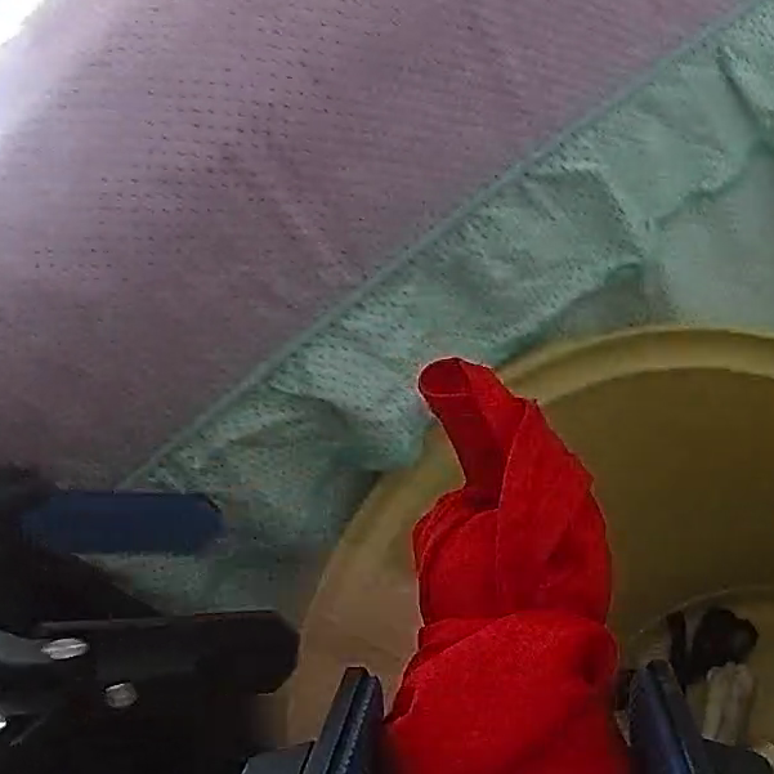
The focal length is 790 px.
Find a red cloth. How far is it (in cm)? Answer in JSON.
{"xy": [506, 760], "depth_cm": 10.1}
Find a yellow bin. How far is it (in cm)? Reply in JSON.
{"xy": [764, 475], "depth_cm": 38.4}
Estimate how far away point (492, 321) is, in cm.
34.7
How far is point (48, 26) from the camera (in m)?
0.215
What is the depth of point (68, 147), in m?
0.212
